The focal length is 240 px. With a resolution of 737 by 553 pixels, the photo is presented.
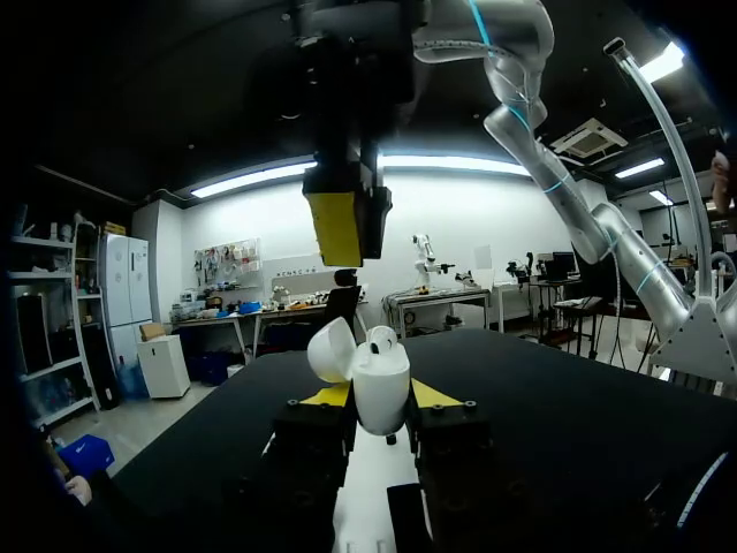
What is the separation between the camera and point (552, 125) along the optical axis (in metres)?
2.334

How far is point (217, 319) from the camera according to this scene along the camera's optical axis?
7.654 ft

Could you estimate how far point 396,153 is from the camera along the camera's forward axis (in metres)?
2.711

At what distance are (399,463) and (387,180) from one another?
3.457 m

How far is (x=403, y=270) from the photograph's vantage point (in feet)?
10.293

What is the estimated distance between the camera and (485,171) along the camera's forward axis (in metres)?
3.365

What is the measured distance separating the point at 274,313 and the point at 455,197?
9.385ft

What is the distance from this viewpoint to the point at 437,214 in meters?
3.221

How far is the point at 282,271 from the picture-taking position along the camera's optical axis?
2981 mm

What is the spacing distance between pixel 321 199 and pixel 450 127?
378.5 centimetres

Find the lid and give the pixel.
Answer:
(332,348)

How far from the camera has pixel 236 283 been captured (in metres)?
2.873

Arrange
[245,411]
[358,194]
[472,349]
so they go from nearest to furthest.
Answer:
[358,194] → [245,411] → [472,349]

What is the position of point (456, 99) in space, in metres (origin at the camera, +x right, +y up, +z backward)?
(0.941, 2.525, -2.388)

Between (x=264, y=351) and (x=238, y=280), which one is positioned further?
(x=238, y=280)

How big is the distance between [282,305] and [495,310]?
2784mm

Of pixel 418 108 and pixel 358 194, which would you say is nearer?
pixel 358 194

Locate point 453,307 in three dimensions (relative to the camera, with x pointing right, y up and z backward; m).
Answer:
(0.926, -0.231, -3.243)
